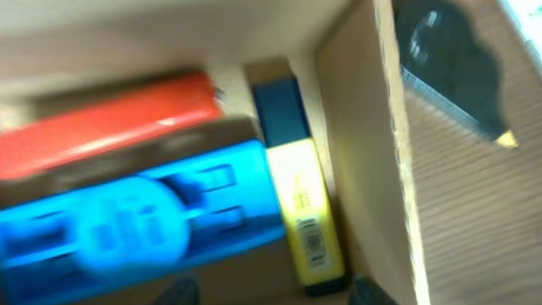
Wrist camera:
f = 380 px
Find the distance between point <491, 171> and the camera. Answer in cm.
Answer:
21.8 cm.
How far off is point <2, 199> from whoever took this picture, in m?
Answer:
0.202 m.
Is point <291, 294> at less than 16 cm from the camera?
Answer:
No.
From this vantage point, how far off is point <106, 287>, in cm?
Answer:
18.5 cm.
